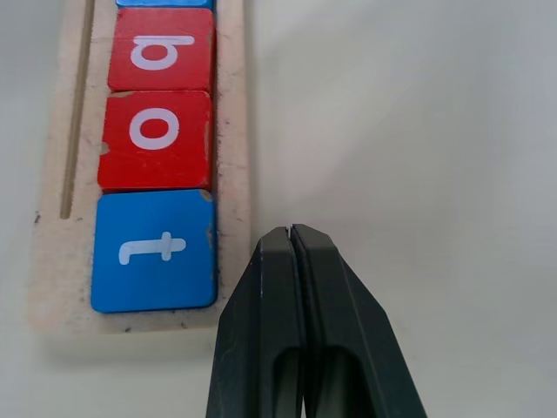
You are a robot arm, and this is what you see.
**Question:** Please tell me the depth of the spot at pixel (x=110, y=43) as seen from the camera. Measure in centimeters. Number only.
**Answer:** 12.3

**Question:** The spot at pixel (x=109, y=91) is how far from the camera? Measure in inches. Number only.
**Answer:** 4.6

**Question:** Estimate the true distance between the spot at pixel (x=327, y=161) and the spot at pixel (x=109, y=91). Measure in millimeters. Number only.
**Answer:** 80

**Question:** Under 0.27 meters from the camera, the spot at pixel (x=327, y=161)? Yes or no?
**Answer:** yes

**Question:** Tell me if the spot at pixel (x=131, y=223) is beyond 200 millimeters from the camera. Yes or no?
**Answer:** no

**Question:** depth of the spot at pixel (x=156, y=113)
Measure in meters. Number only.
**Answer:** 0.110

